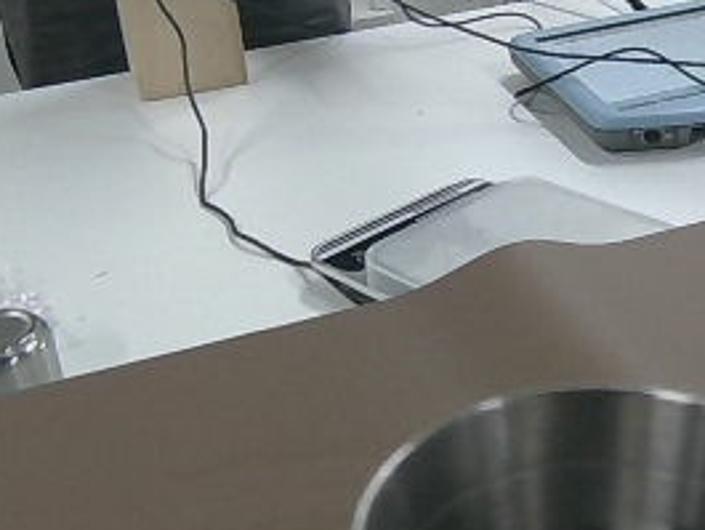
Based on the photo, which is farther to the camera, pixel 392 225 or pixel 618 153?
pixel 618 153

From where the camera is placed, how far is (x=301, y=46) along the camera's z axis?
3.882ft

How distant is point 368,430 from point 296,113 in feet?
2.001

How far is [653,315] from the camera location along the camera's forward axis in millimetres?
495

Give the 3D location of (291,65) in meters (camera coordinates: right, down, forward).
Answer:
(-0.054, -0.181, 1.133)

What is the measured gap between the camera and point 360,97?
104.7cm

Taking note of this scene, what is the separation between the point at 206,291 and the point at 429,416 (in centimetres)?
34.8

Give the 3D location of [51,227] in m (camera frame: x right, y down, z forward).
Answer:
(-0.206, -0.026, 0.886)

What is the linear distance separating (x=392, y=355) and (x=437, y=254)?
0.721 ft

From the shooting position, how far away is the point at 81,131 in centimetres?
104.5

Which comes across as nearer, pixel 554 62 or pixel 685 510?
pixel 685 510

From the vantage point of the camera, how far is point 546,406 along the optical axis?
0.550 feet

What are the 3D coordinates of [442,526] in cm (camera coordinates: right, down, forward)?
(1.2, 3.5, 16.5)

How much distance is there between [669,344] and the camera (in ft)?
1.562

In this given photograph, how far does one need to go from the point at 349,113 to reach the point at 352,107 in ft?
0.044

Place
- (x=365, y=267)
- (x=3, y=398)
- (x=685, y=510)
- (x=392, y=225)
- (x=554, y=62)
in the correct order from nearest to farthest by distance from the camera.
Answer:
1. (x=685, y=510)
2. (x=3, y=398)
3. (x=365, y=267)
4. (x=392, y=225)
5. (x=554, y=62)

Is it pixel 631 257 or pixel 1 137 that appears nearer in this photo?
pixel 631 257

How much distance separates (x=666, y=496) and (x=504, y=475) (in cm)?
2.3

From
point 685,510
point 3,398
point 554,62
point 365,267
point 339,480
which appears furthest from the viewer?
point 554,62

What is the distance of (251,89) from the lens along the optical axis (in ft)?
3.589

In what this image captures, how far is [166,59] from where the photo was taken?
3.534 ft

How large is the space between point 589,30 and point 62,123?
448 mm

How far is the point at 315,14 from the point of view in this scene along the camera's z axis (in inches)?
52.84
